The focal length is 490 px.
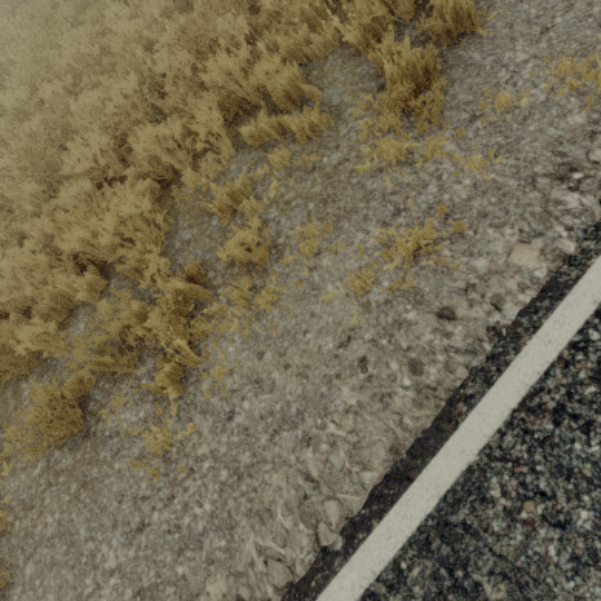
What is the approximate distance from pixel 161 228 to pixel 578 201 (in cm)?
369

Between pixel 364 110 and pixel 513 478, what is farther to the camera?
pixel 364 110

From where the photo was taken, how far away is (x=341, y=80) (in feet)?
15.5

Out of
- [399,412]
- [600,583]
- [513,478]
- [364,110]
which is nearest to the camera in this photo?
[600,583]

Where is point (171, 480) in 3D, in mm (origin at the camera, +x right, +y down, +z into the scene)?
(-937, 1301, 3746)

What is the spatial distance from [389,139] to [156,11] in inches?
183

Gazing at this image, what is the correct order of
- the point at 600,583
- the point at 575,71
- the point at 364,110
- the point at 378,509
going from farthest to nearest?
1. the point at 364,110
2. the point at 575,71
3. the point at 378,509
4. the point at 600,583

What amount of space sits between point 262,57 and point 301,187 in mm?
1876

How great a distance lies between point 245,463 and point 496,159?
112 inches

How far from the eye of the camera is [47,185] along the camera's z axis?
20.5ft

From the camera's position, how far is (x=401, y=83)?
13.6ft

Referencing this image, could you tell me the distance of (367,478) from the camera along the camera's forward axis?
122 inches

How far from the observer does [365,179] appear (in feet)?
13.4

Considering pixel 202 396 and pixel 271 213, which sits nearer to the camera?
pixel 202 396

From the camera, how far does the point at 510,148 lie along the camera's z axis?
11.8 ft

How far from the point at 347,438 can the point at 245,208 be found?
220 centimetres

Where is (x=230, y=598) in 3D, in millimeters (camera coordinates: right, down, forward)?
(-427, 1831, 3201)

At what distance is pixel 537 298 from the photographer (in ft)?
9.98

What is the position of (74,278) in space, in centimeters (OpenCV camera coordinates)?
(-220, -24, 487)

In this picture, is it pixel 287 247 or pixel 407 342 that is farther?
pixel 287 247

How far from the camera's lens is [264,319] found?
156 inches

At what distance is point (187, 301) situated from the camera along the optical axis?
4307 millimetres

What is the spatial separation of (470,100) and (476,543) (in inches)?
127
